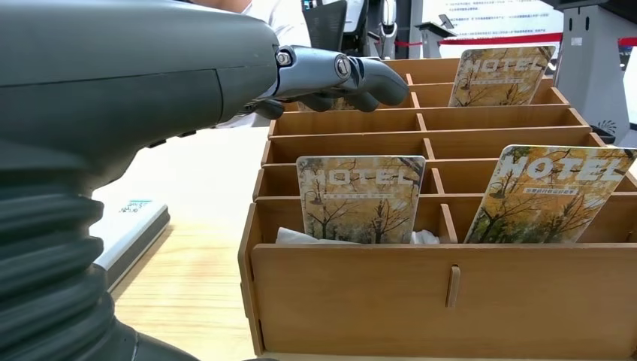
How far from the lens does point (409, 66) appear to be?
21.8cm
